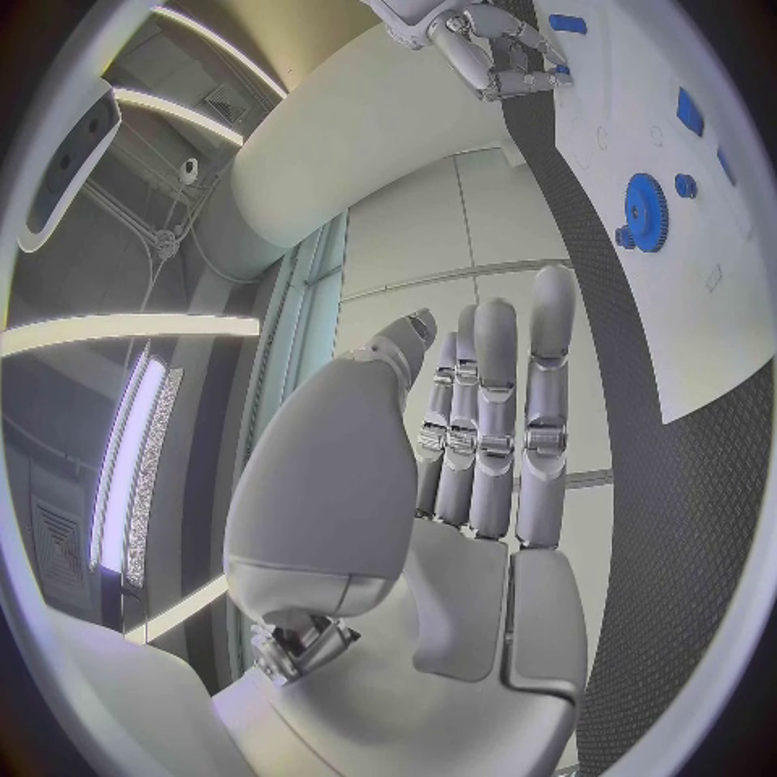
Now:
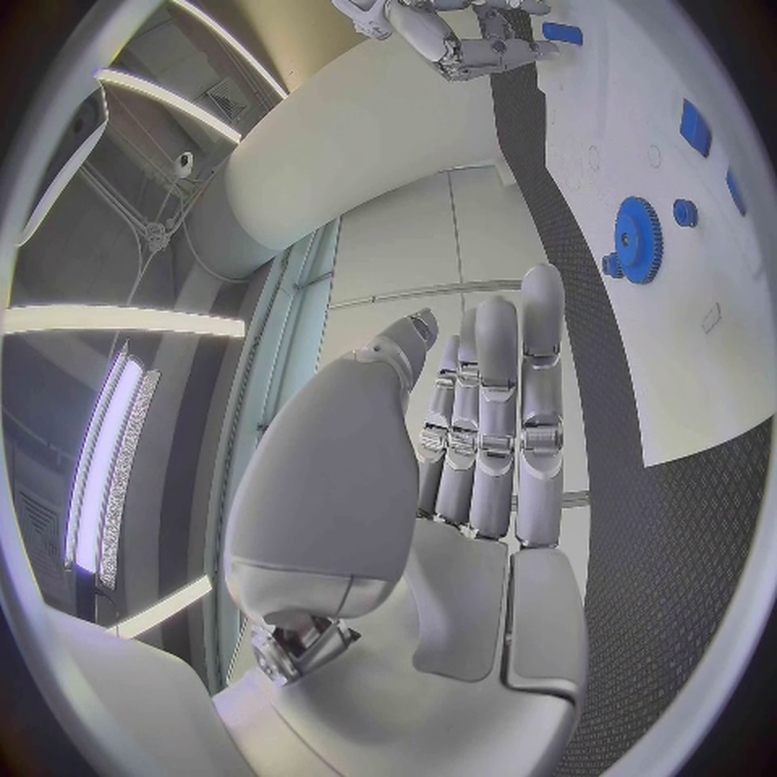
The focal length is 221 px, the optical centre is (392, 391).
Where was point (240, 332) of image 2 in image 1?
[254, 331]
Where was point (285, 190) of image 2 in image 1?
[292, 187]
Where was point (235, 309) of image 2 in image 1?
[248, 309]
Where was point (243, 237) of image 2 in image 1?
[252, 237]
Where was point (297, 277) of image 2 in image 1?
[306, 273]
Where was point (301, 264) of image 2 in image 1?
[311, 260]
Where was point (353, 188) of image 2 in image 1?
[361, 180]
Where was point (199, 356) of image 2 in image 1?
[215, 358]
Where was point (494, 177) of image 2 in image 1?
[501, 158]
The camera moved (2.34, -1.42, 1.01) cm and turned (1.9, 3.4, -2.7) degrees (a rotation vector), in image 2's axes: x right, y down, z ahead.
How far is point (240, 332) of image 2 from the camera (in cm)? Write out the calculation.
Match in image 1: (254, 331)
Lens distortion: too large to triangulate
Estimated depth ≈ 136.7 cm
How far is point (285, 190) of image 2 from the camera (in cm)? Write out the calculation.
Match in image 1: (292, 187)
Lens distortion: too large to triangulate
Estimated depth ≈ 102.4 cm
